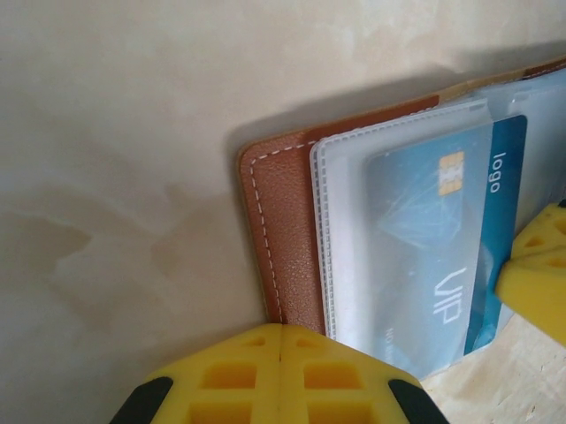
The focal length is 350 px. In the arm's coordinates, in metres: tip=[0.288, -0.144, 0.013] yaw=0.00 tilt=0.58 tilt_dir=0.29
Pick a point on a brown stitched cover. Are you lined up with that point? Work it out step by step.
Brown stitched cover: pixel (274, 165)
Where the gripper would land: (275, 337)
Gap right in the picture ≈ -0.004 m
Gap up in the picture ≈ 0.048 m
Picture right, in the arm's axes = (cos(yaw), sin(yaw)) = (cos(0.00), sin(0.00)) = (1.000, 0.000)
Picture up, in the arm's axes = (-sin(yaw), cos(yaw)) = (0.000, 1.000)
Move = gap right × picture right + gap up × picture up = -0.004 × (1.000, 0.000) + 0.048 × (0.000, 1.000) = (-0.004, 0.048) m
New position = tip + move = (0.288, -0.144) + (-0.004, 0.048) = (0.284, -0.096) m
Length of the move = √((-0.004)² + 0.048²) = 0.048 m
Lined up (within 0.02 m)? 0.048 ≥ 0.02, so no
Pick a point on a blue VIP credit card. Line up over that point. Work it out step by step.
Blue VIP credit card: pixel (431, 189)
Where the gripper would land: (275, 337)
Gap right in the picture ≈ 0.039 m
Gap up in the picture ≈ 0.040 m
Picture right, in the arm's axes = (cos(yaw), sin(yaw)) = (cos(0.00), sin(0.00)) = (1.000, 0.000)
Picture up, in the arm's axes = (-sin(yaw), cos(yaw)) = (0.000, 1.000)
Move = gap right × picture right + gap up × picture up = 0.039 × (1.000, 0.000) + 0.040 × (0.000, 1.000) = (0.039, 0.040) m
New position = tip + move = (0.288, -0.144) + (0.039, 0.040) = (0.327, -0.104) m
Length of the move = √(0.039² + 0.040²) = 0.056 m
Lined up already (within 0.02 m)? 0.056 ≥ 0.02, so no
